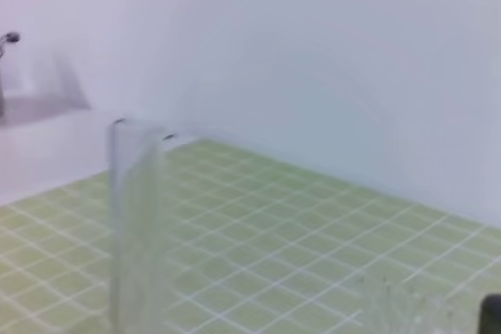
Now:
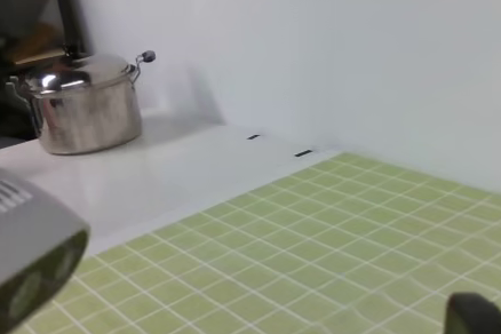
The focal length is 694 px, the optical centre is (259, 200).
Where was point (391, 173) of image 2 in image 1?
[241, 157]
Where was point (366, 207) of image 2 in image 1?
[215, 186]
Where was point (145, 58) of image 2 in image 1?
[10, 39]
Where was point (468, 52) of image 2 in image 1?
[306, 50]
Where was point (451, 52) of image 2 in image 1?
[292, 49]
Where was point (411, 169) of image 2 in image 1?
[259, 155]
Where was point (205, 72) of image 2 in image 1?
[70, 56]
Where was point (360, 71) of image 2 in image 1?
[216, 63]
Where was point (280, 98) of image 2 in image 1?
[143, 85]
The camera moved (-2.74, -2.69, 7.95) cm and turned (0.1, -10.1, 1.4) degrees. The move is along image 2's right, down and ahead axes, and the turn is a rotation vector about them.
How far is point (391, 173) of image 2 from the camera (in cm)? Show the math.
Same point in image 1: (241, 157)
Lens distortion: small
Without the rotation = (241, 157) rotated by (-0.1, 10.1, -1.4) degrees = (363, 157)
Parallax in x = 363 - 391 = -28 px
Pixels from centre = 363 - 259 = 104 px
Depth = (focal length × move right - pixels from centre × move ahead) / parallax = (694 × (-2.74) - 104 × 7.95) / (-28) = (-1901.56 - 826.8) / (-28) = -2728.36 / (-28) = 97.4 cm
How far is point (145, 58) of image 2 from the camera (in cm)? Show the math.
Same point in image 1: (10, 39)
Lens distortion: small
Without the rotation = (10, 39) rotated by (-0.1, 10.1, -1.4) degrees = (138, 52)
Parallax in x = 138 - 145 = -7 px, too small to triangulate
Depth ≈ 145.6 cm
